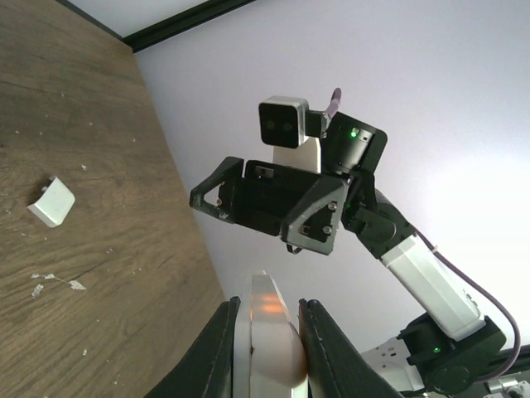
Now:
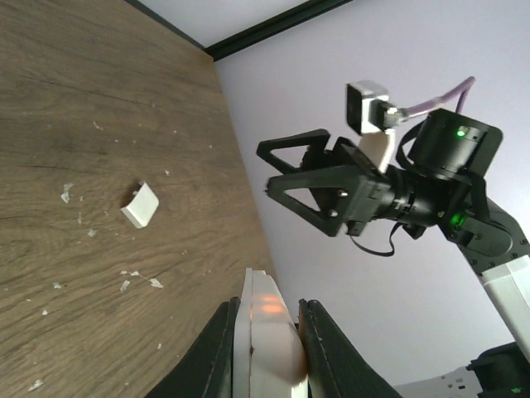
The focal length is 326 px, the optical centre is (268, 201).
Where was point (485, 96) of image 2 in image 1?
[396, 86]
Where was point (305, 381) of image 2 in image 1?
on the gripper
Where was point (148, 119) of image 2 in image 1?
[57, 110]
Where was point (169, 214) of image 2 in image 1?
[88, 211]
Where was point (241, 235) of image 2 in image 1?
[174, 231]
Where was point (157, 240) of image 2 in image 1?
[76, 240]
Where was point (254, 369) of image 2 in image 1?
on the gripper
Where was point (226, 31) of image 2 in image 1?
[144, 19]
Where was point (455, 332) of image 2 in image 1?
[385, 304]
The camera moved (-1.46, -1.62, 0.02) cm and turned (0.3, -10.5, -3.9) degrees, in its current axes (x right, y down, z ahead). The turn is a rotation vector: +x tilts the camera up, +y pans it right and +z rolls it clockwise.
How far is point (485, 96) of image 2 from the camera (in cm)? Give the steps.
In image 1: (396, 86)
Lens distortion: small
Without the rotation = (396, 86) rotated by (-0.3, 10.5, 3.9) degrees = (479, 89)
Parallax in y = 89 - 96 = -7 px, too small to triangulate
Depth by eye ≈ 67.3 cm
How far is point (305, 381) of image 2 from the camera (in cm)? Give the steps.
In image 1: it moves with the camera, so can't triangulate
Depth by eye ≈ 5.4 cm
